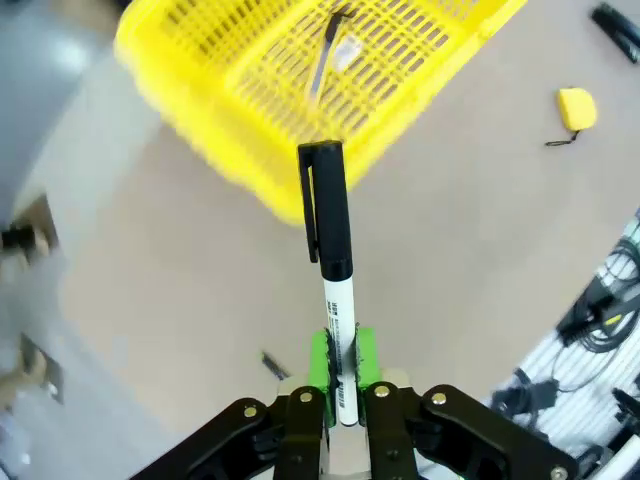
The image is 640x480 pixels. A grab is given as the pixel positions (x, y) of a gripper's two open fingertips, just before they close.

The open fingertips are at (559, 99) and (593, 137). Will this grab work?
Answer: No

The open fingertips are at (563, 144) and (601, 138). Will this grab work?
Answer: No

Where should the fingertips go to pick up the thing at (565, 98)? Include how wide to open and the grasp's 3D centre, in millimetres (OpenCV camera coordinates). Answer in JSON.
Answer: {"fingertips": [[562, 84], [585, 135]], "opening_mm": 80, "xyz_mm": [362, -188, 396]}

